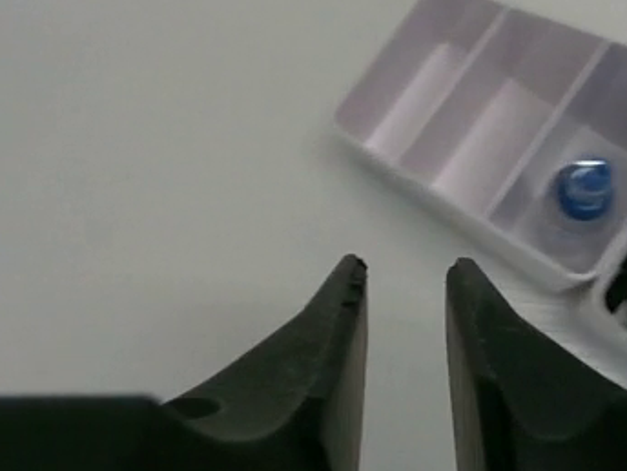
farther from lens, the surface at (268, 194) or the surface at (584, 196) = surface at (268, 194)
the surface at (159, 170) camera distance (meters) = 0.45
further back: the surface at (37, 30) or the surface at (480, 26) = surface at (37, 30)
straight-line distance the surface at (376, 417) to the surface at (584, 196) (meters) = 0.18
the surface at (254, 101) depth estimate (meters) = 0.44
range to the surface at (376, 417) (meters) = 0.39
